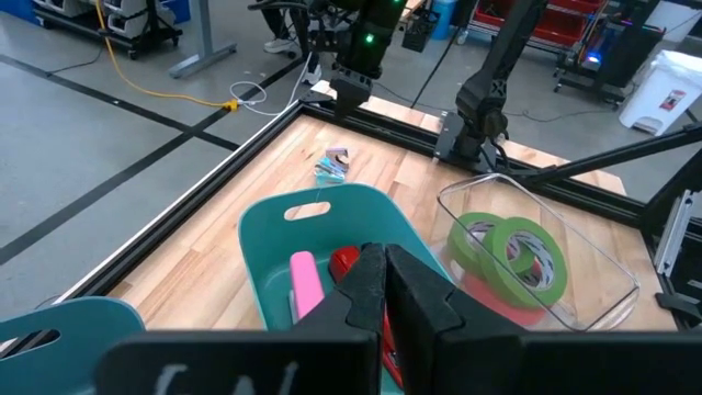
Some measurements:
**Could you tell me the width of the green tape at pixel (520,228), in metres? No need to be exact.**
0.12 m

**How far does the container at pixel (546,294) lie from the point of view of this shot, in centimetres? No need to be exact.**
45 cm

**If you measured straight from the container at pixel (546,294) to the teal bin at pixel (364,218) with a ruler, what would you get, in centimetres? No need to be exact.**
25 cm

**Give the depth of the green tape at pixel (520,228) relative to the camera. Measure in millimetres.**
486 mm

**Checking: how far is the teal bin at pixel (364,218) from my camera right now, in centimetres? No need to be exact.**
47 cm

